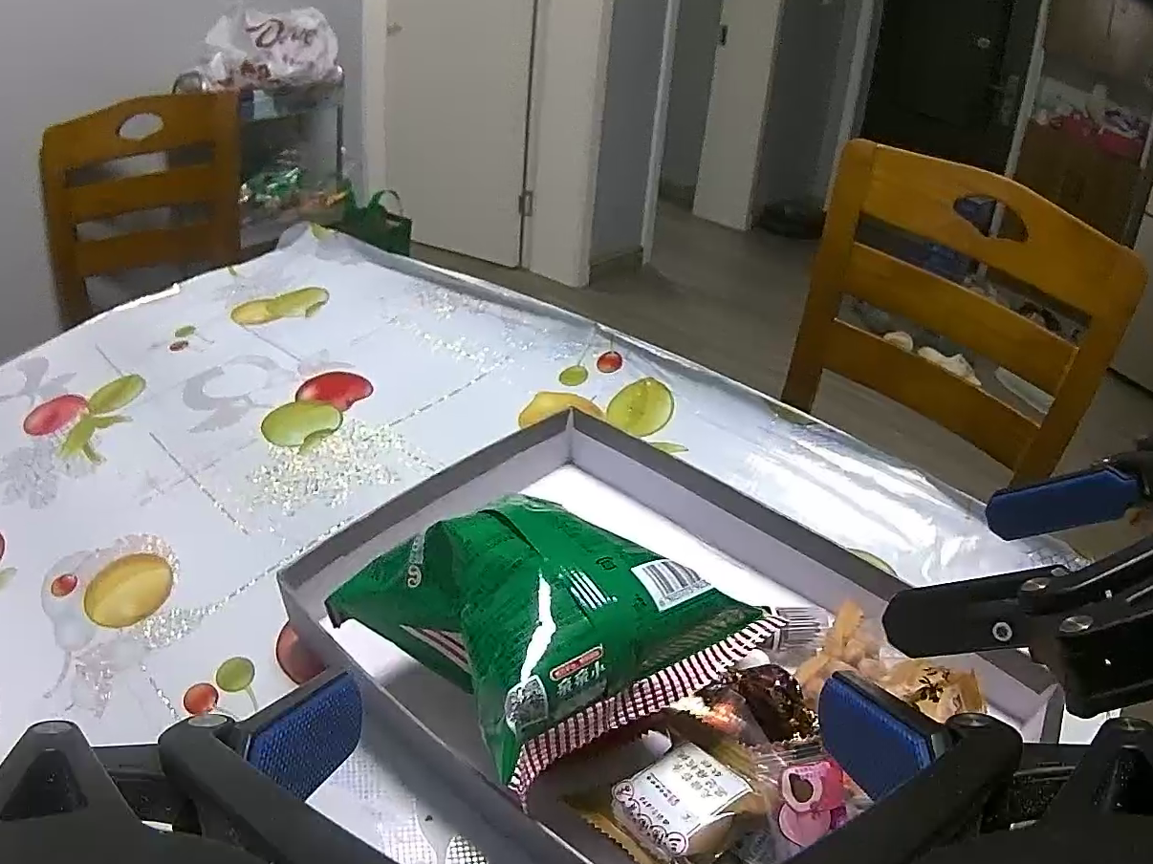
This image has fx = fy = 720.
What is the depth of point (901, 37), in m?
3.088
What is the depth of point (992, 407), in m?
0.826
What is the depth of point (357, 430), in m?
0.437
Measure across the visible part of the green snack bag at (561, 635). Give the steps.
Real size ≈ 8.2 cm
Edge pixels: (485, 509), (616, 725)
Apparent size = √((616 - 485)² + (725 - 509)²) = 253 px
